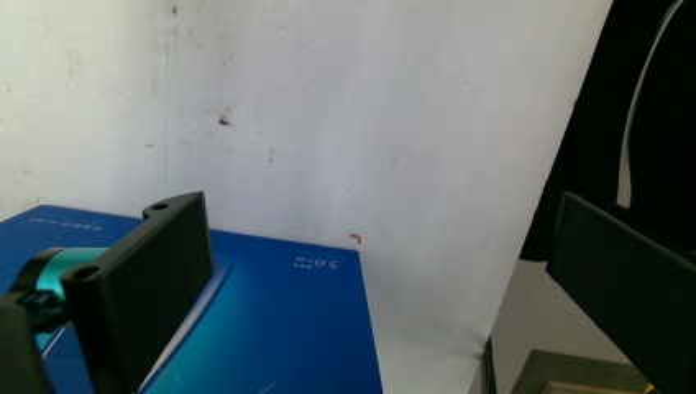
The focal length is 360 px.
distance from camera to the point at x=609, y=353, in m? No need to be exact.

1.20 m

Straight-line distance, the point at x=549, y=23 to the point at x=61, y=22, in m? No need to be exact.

0.33 m

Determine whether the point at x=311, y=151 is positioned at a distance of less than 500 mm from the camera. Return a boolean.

true

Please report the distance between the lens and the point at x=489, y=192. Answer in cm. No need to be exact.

29 cm

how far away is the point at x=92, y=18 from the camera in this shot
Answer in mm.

228 mm

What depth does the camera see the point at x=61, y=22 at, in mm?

227 mm

